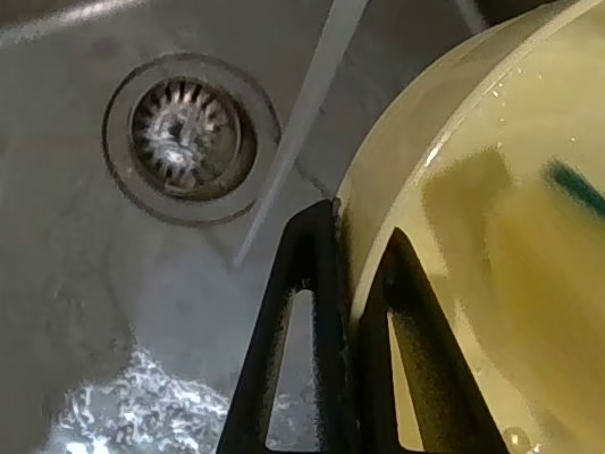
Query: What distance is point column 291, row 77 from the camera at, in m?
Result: 0.505
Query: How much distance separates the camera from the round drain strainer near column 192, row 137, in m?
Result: 0.478
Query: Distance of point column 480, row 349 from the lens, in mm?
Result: 174
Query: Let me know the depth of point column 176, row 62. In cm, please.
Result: 48.4
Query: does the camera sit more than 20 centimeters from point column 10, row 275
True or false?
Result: True.
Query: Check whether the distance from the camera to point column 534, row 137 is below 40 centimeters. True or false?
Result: True.
